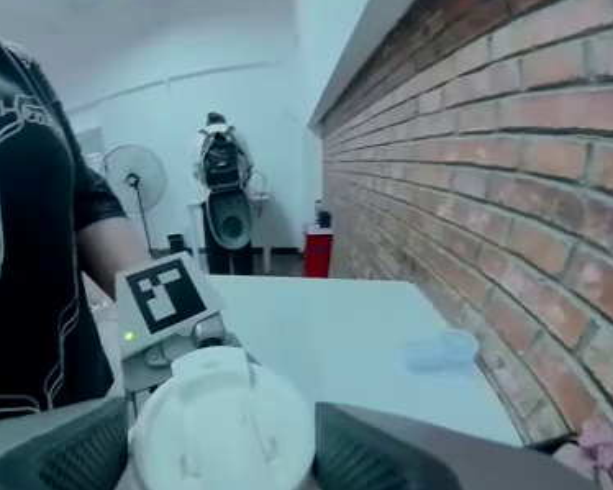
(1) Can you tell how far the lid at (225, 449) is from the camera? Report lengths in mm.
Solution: 68 mm
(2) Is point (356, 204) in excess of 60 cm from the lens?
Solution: Yes
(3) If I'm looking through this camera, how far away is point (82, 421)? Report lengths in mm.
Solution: 40 mm
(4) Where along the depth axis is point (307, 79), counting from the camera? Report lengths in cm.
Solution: 180.5 cm
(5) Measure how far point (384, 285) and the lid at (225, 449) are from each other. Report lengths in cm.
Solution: 62.6 cm
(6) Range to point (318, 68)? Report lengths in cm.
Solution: 127.4 cm
